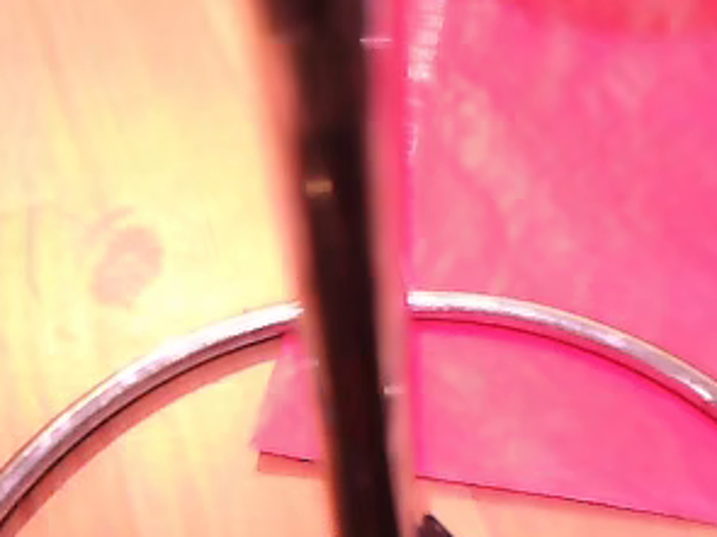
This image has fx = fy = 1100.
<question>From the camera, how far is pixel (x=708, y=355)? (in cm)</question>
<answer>16.8 cm.</answer>
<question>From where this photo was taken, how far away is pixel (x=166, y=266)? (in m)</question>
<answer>0.187 m.</answer>
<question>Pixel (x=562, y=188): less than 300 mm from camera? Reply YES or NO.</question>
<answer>YES.</answer>
